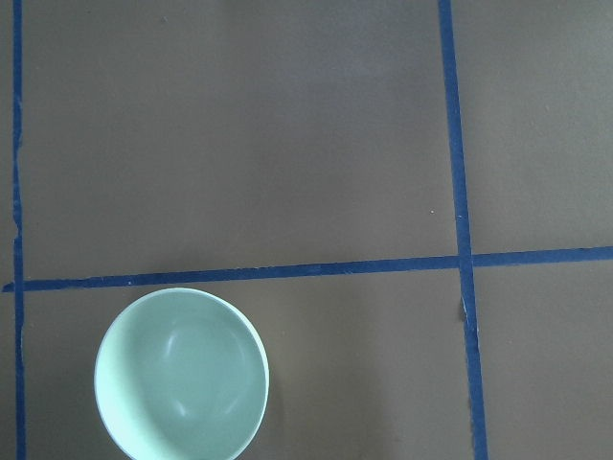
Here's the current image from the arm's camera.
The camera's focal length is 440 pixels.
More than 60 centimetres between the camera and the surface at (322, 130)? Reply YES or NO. NO
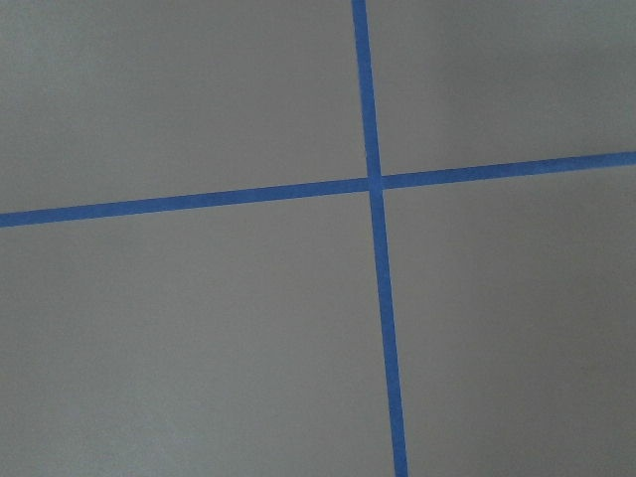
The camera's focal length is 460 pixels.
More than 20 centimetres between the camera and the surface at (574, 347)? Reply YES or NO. YES
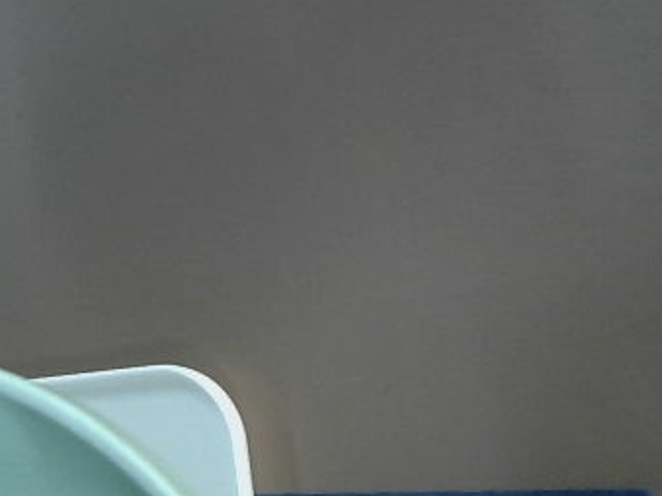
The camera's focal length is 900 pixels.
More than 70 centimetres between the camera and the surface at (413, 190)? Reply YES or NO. NO
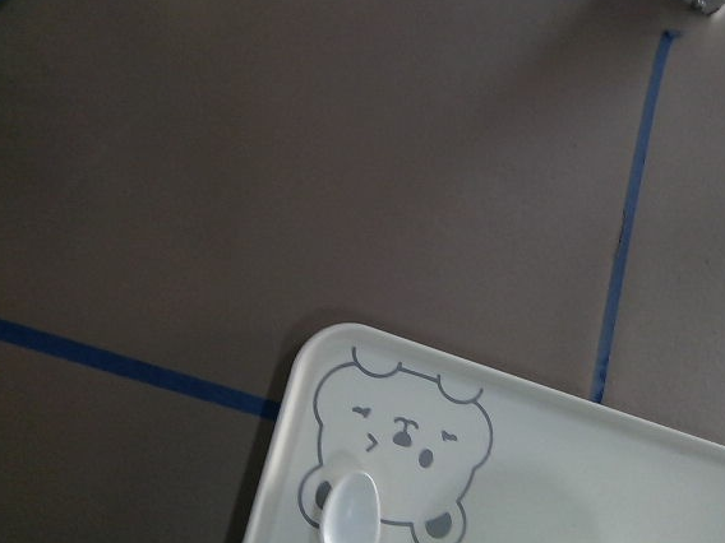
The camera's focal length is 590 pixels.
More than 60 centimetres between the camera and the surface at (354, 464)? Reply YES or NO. NO
